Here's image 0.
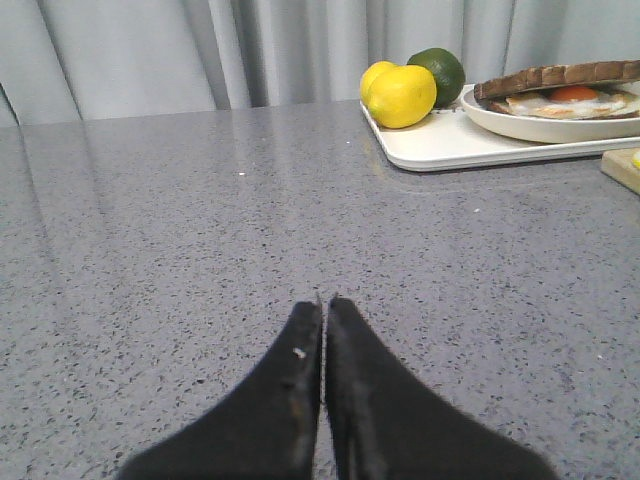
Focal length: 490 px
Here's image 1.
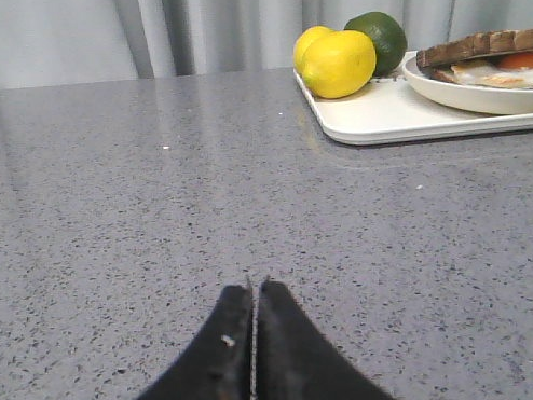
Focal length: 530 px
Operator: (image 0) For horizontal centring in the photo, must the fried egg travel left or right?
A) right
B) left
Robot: B) left
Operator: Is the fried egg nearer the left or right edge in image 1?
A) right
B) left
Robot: A) right
